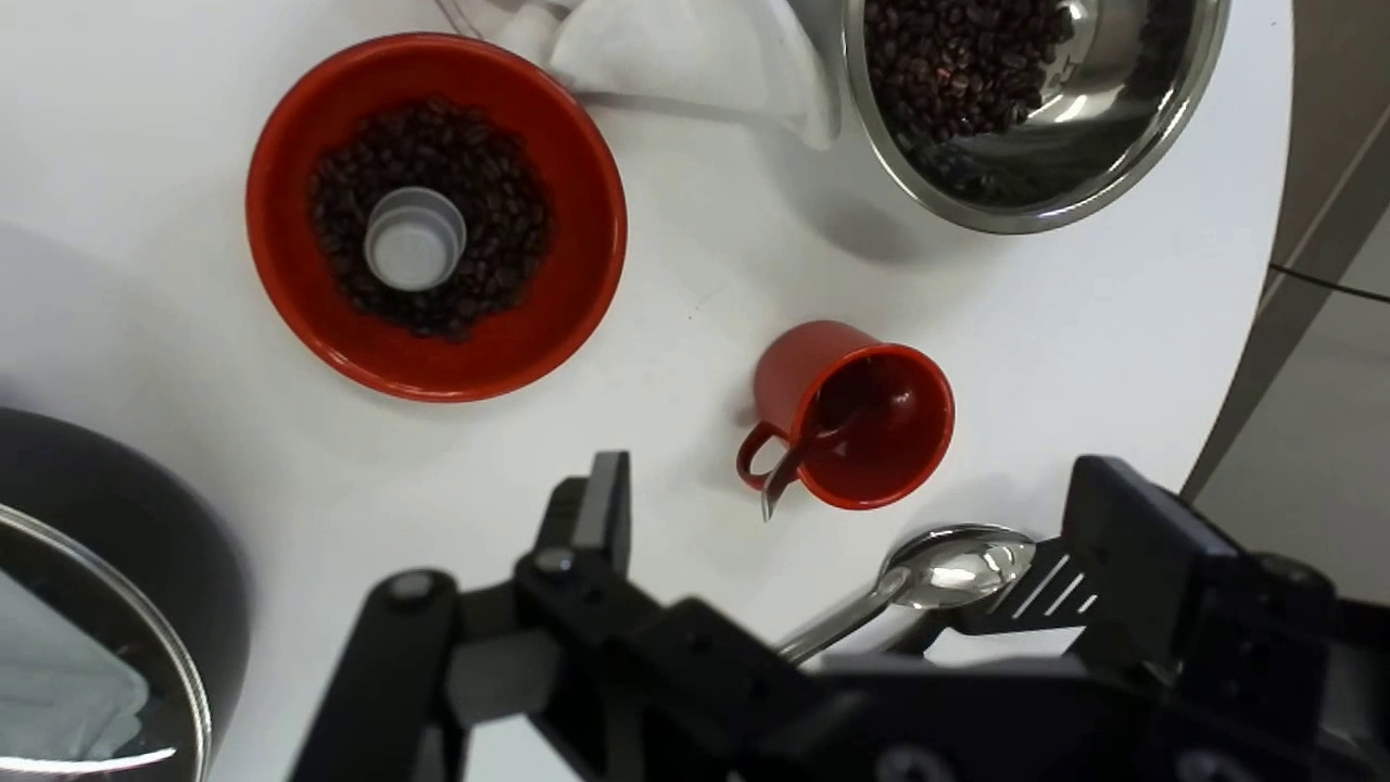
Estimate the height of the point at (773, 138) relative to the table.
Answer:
approx. 0 millimetres
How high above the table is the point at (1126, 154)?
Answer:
approx. 75 millimetres
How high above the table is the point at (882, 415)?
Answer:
approx. 30 millimetres
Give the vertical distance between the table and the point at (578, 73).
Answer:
approx. 48 millimetres
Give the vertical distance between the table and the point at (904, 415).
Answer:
approx. 46 millimetres
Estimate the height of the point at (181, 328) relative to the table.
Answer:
approx. 0 millimetres
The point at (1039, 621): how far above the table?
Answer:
approx. 27 millimetres
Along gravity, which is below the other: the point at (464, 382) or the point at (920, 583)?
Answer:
the point at (920, 583)
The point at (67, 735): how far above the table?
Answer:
approx. 21 millimetres
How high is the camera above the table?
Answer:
approx. 432 millimetres
